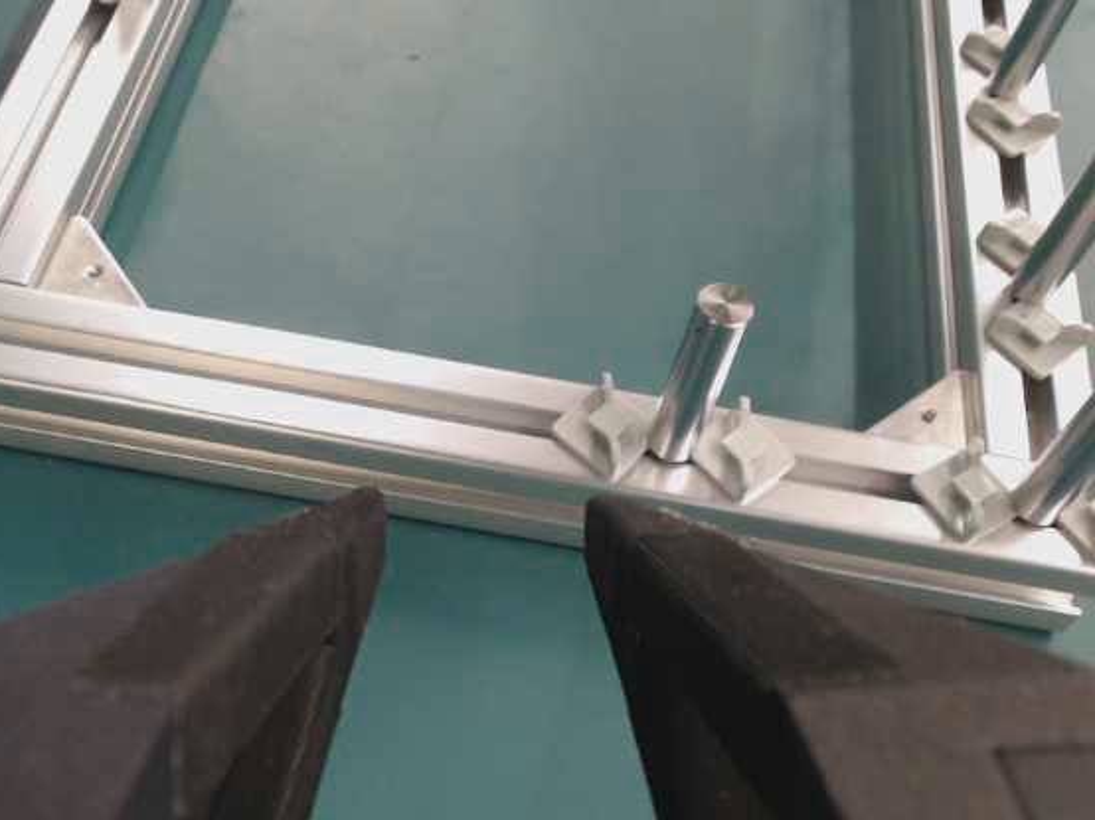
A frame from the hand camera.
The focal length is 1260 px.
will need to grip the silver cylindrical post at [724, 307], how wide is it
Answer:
12 mm
